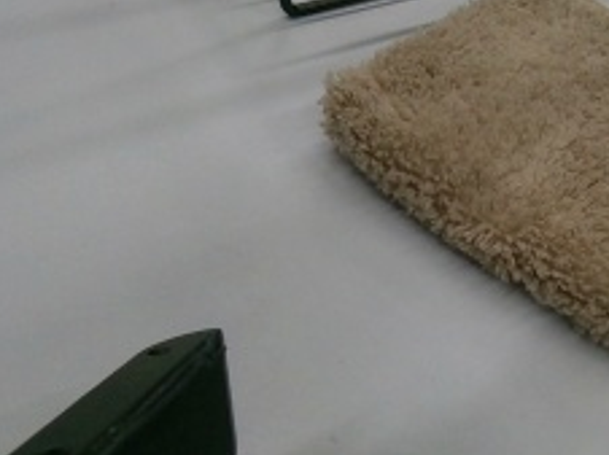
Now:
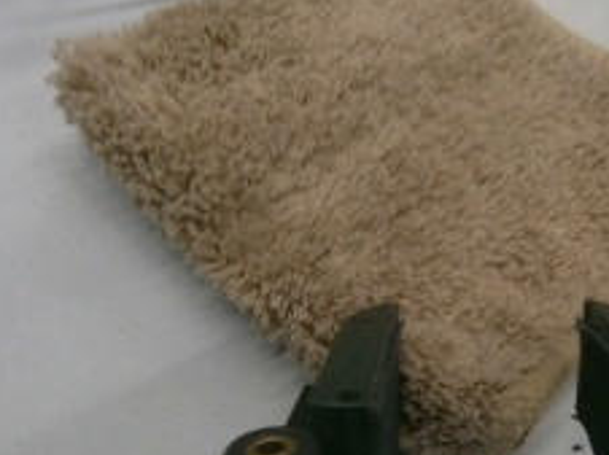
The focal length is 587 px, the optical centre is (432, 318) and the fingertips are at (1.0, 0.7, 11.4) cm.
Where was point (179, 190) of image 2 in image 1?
[432, 173]
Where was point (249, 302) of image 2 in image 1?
[498, 249]
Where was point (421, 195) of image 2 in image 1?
[604, 170]
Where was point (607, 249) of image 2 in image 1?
out of view
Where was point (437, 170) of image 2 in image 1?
out of view
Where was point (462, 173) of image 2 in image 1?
out of view
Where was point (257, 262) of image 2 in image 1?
[498, 221]
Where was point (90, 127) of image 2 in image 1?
[358, 133]
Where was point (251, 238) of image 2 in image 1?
[489, 205]
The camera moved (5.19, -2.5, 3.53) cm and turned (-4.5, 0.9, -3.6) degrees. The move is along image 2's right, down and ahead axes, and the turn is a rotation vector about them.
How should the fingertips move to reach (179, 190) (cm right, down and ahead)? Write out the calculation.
Same point in image 1: (432, 173)
Lens distortion: small
With the camera's turn undone = (432, 173) rotated by (4.5, -0.9, 3.6) degrees = (433, 123)
Shift in x = 433 - 179 = 254 px
Pixels from centre = 433 - 432 = 1 px
Depth = (focal length · move right - pixels from centre · move ahead) / shift = (587 · 5.19 - 1 · 3.53) / 254 = (3046.53 - 3.53) / 254 = 3043 / 254 = 12.0 cm
Right of the camera = (x - centre x) · depth / focal length = (179 - 432) · 12.0 / 587 = -5.2 cm
Down from the camera = (y - centre y) · depth / focal length = (190 - 318) · 12.0 / 587 = -2.6 cm
From the fingertips = (right, down, depth) - fingertips = (-5.2, -2.6, 12.0) - (1.0, 0.7, 11.4) = (-6.2, -3.3, 0.6) cm
Would the fingertips close on that exact spot? no
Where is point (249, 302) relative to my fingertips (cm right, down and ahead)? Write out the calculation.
Same point in image 1: (498, 249)
Lens distortion: small
With the camera's turn undone = (498, 249) rotated by (4.5, -0.9, 3.6) degrees = (495, 206)
Shift in x = 495 - 249 = 246 px
Pixels from centre = 495 - 432 = 63 px
Depth = (focal length · move right - pixels from centre · move ahead) / shift = (587 · 5.19 - 63 · 3.53) / 246 = (3046.53 - 222.39) / 246 = 2824.14 / 246 = 11.5 cm
Right of the camera = (x - centre x) · depth / focal length = (249 - 432) · 11.5 / 587 = -3.6 cm
Down from the camera = (y - centre y) · depth / focal length = (302 - 318) · 11.5 / 587 = -0.3 cm
From the fingertips = (right, down, depth) - fingertips = (-3.6, -0.3, 11.5) - (1.0, 0.7, 11.4) = (-4.6, -1.0, 0.1) cm
Would the fingertips close on that exact spot? maybe
